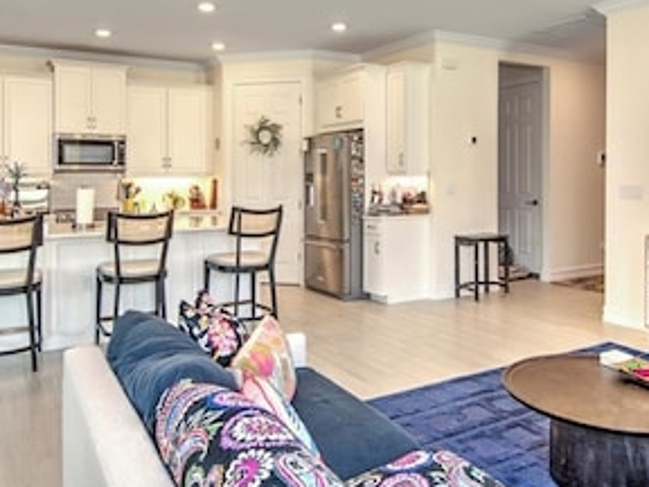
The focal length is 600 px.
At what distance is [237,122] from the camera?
7.27 meters

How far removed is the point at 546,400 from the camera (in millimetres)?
2438

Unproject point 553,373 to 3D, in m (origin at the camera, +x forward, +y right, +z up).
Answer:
(2.72, 1.03, -0.57)

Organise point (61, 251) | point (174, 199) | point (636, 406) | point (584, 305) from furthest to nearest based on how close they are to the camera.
point (174, 199) → point (584, 305) → point (61, 251) → point (636, 406)

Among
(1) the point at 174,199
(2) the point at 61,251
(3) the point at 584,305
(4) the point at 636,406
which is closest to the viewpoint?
(4) the point at 636,406

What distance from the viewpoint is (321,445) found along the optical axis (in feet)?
6.70

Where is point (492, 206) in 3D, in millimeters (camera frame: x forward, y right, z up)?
(6835, 1939, 452)

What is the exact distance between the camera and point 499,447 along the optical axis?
2.98 m

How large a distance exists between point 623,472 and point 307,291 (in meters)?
4.80

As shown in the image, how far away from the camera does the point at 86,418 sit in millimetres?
1737

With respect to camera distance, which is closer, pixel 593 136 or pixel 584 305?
pixel 584 305

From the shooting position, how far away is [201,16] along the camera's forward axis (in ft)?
18.0

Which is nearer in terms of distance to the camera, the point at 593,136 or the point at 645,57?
the point at 645,57

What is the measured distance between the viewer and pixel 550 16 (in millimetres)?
5415

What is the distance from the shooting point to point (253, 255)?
506 centimetres

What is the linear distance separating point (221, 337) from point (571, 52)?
6535 mm

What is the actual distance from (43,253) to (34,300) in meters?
0.35

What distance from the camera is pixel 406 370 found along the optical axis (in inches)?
162

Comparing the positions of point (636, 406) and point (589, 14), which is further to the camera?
point (589, 14)

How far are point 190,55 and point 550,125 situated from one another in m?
4.51

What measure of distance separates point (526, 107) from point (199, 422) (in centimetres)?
722

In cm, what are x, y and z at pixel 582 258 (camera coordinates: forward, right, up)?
(775, 337, -16)

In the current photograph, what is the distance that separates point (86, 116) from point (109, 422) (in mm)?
5905
